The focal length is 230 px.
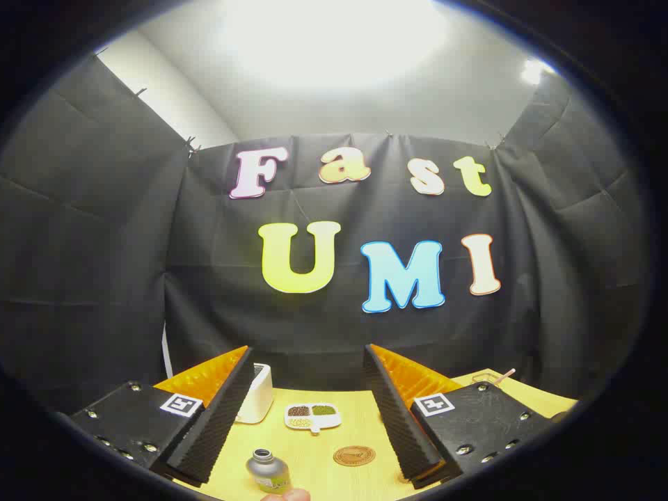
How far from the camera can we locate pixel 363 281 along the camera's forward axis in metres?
0.820

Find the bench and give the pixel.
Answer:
(318, 446)

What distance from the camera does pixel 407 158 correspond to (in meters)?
1.031

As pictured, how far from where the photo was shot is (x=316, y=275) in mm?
814

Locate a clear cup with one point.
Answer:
(490, 378)

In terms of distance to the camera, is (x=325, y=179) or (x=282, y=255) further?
(x=325, y=179)

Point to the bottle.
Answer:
(268, 471)

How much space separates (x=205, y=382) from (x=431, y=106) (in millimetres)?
2564

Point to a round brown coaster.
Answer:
(355, 456)

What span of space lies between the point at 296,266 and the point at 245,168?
0.628 m

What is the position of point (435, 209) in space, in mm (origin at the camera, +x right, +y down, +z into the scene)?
(455, -212, 929)

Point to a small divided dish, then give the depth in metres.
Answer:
[314,415], 0.474 metres

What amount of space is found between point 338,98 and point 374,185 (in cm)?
156.4

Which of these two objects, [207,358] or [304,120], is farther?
[304,120]

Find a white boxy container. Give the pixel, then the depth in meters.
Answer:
[256,393], 0.407 meters

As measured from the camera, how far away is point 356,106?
1.808 meters

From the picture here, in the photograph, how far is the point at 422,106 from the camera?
1.684 meters

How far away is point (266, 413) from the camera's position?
439 mm

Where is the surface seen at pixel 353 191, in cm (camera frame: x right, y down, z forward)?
(8.5, -29.1, 94.3)

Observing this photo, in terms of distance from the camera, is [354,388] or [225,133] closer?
[354,388]

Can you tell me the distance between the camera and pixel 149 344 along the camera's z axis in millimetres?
587

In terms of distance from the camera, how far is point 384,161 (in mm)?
1013

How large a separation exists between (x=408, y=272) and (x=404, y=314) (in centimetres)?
18.0
